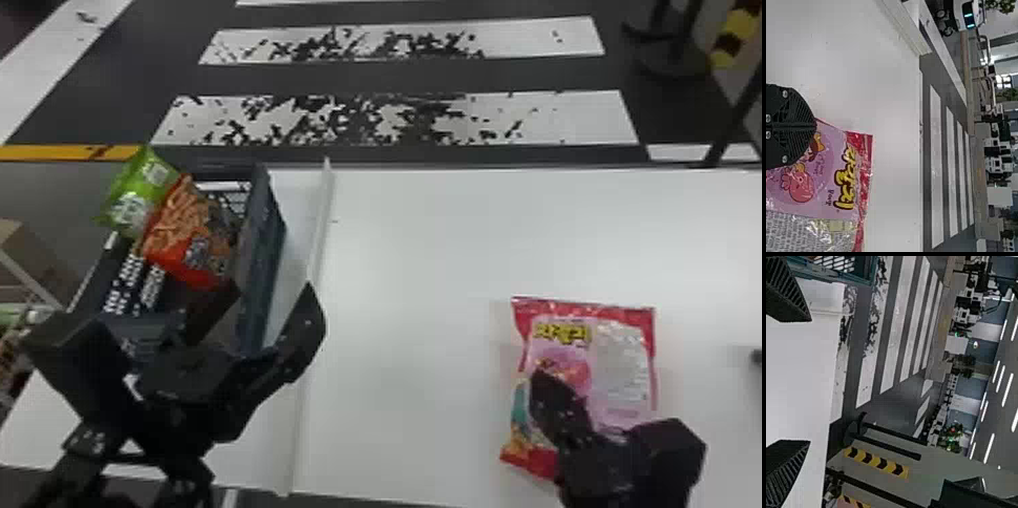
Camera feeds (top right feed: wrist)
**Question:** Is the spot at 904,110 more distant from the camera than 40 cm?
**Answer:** Yes

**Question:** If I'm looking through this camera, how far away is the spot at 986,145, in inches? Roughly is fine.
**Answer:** 344 in

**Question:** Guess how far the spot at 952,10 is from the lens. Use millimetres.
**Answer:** 4177 mm

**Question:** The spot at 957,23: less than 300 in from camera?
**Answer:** Yes

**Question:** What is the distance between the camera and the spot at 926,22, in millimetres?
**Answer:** 3646 mm

